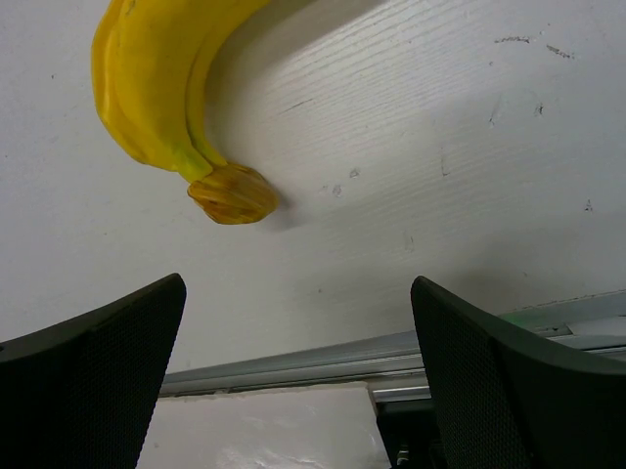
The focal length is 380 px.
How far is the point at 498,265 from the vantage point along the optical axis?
0.217 meters

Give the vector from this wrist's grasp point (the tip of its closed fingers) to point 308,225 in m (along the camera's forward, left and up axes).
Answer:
(0.097, -0.003, 0.026)

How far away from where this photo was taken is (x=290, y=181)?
241mm

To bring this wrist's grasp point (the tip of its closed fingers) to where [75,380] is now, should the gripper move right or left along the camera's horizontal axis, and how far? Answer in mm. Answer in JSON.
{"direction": "left", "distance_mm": 45}

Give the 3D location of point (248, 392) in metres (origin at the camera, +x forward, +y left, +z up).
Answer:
(0.300, 0.051, -0.119)

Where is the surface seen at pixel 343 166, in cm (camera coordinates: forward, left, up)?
(22.8, -1.8, 4.4)

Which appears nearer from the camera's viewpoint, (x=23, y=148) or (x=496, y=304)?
(x=496, y=304)

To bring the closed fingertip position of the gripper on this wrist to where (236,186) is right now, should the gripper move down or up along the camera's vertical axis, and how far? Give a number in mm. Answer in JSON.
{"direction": "up", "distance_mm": 46}

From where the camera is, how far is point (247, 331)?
0.287m

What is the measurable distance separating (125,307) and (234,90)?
169 mm

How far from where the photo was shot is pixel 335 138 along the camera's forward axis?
0.735ft

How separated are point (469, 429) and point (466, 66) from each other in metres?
0.171

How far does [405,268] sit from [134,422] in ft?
0.554

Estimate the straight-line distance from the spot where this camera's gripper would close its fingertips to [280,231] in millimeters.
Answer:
108

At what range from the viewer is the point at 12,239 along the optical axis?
1.117ft

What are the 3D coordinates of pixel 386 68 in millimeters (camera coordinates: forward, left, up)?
(204, -39, 92)

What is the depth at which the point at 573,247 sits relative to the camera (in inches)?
7.94

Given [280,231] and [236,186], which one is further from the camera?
[280,231]

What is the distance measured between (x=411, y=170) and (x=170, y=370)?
10.13 inches

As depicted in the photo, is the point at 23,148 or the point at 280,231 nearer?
the point at 280,231

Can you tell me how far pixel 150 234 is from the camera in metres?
0.289

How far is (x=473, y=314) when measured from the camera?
4.09 inches

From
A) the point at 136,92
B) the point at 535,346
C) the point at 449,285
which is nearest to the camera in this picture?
the point at 535,346

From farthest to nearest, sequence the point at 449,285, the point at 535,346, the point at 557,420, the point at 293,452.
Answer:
the point at 293,452
the point at 449,285
the point at 535,346
the point at 557,420

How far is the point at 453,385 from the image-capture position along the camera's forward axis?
0.347 ft

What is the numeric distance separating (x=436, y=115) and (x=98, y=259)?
0.279 meters

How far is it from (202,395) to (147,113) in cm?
23.6
